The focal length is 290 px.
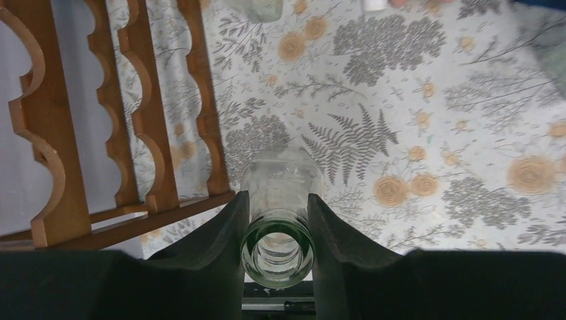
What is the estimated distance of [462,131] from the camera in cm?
33.1

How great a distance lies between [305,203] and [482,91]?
0.952 feet

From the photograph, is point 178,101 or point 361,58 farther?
point 178,101

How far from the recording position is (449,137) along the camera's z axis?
1.105 ft

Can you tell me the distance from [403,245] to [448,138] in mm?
145

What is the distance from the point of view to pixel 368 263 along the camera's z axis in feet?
0.216

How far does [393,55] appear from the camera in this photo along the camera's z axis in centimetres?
35.3

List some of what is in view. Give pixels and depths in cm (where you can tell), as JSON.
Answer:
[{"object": "wine rack", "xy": [47, 133], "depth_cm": 23.3}, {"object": "clear wine bottle", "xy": [280, 180]}]

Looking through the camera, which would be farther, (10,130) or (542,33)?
(10,130)

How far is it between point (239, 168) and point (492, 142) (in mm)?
334

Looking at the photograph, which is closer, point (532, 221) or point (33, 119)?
point (33, 119)

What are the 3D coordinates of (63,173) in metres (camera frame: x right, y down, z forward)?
(-0.187, 0.008, 0.240)

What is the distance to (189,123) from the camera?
48.3cm

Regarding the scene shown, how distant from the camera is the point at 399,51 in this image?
35.0 cm

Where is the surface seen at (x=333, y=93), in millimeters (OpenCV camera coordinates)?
(66, -94, 386)

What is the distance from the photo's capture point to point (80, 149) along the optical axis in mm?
514

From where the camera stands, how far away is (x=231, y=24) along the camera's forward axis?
436 mm

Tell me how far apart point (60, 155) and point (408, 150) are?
0.362 meters
